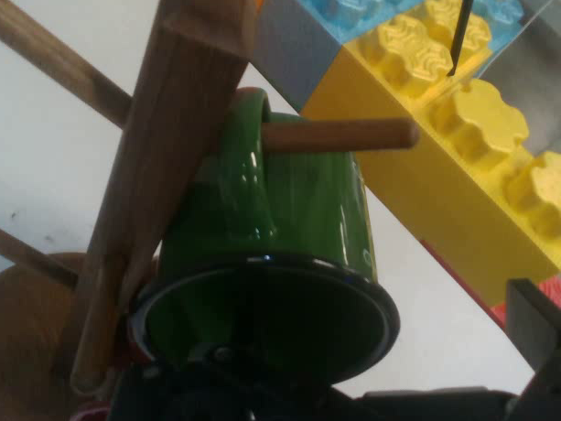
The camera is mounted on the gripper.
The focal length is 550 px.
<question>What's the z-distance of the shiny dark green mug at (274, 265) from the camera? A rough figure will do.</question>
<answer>Roughly 169 mm from the viewpoint.</answer>
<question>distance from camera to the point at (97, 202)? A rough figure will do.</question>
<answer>That's 446 mm.</answer>
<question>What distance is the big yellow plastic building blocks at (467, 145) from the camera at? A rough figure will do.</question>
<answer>The big yellow plastic building blocks at (467, 145) sits about 884 mm away.</answer>
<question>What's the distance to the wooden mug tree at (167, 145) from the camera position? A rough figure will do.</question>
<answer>It's 161 mm away.</answer>
